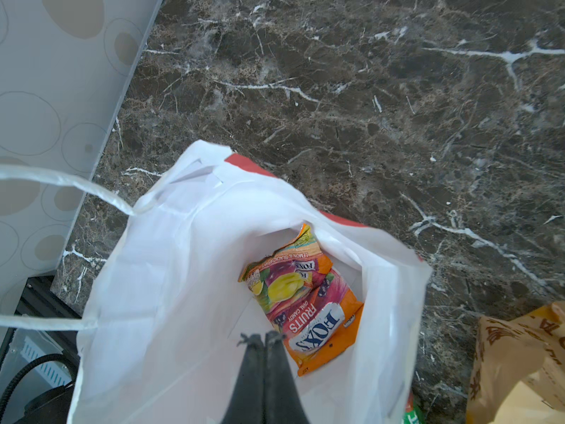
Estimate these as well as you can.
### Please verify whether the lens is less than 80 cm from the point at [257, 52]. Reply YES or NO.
YES

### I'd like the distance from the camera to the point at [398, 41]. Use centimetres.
I'd estimate 35.6 cm.

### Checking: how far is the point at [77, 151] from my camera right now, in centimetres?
47.6 cm from the camera.

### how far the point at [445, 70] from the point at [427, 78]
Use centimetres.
I'd say 2.3 cm.

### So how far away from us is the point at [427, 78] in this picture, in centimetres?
Looks like 34.2 cm.

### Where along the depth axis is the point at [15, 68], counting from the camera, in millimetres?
Its depth is about 354 mm.

